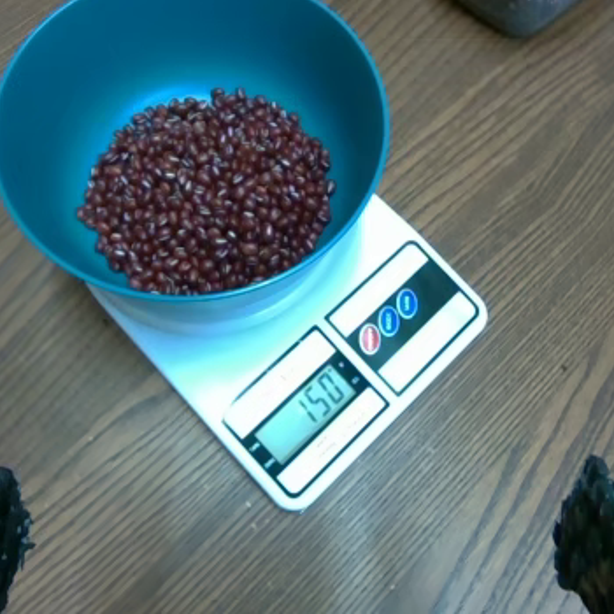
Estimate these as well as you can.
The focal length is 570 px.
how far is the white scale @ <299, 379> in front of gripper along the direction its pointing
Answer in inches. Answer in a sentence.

Ignoring sideways offset, the white scale @ <299, 379> is ahead of the fingertips along the gripper's axis by 6.8 inches.

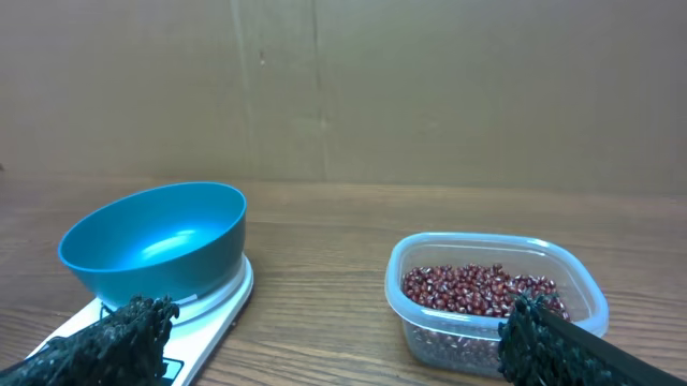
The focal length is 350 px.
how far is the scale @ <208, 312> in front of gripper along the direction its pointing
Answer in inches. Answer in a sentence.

Ignoring sideways offset, the scale @ <208, 312> is ahead of the fingertips along the gripper's axis by 6.9 inches.

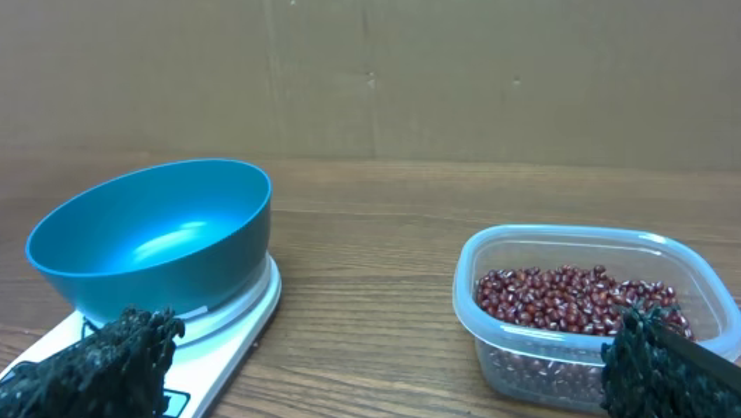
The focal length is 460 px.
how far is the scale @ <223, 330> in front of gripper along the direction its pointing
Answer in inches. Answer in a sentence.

Ignoring sideways offset, the scale @ <223, 330> is ahead of the fingertips along the gripper's axis by 6.9 inches.

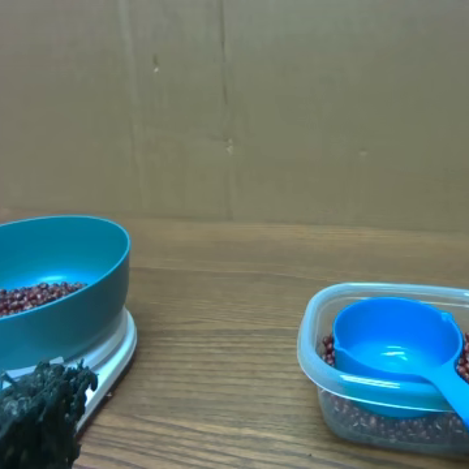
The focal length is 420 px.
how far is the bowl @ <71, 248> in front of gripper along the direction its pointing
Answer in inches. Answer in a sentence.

Ignoring sideways offset, the bowl @ <71, 248> is ahead of the fingertips along the gripper's axis by 11.3 inches.

